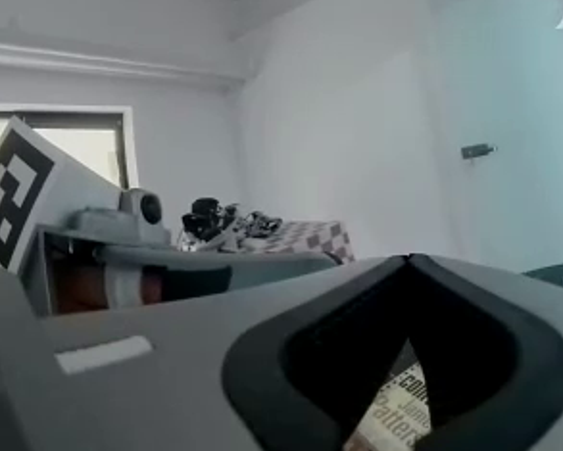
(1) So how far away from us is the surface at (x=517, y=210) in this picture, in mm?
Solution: 1355
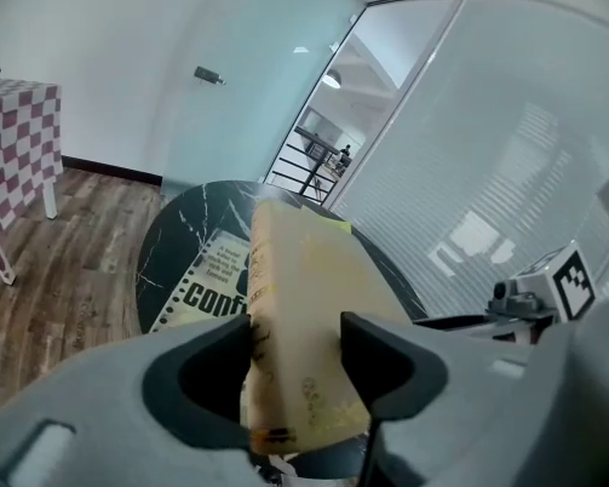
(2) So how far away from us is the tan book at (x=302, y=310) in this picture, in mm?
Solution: 108
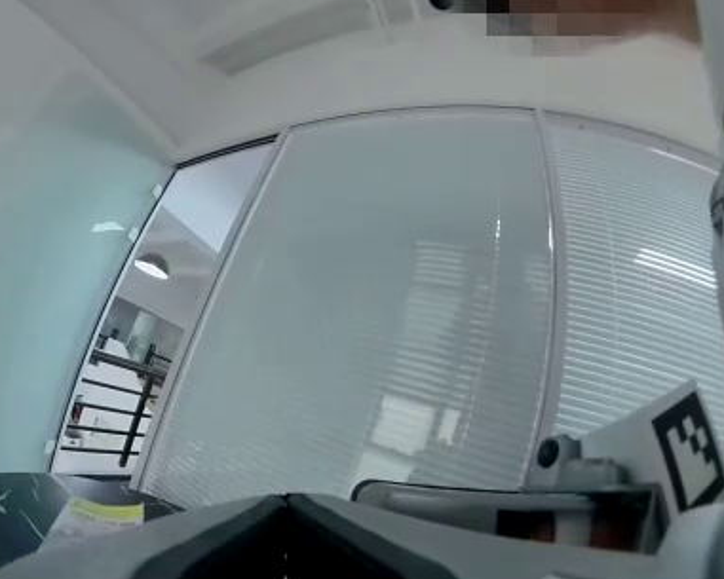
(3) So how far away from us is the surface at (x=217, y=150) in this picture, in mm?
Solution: 1581
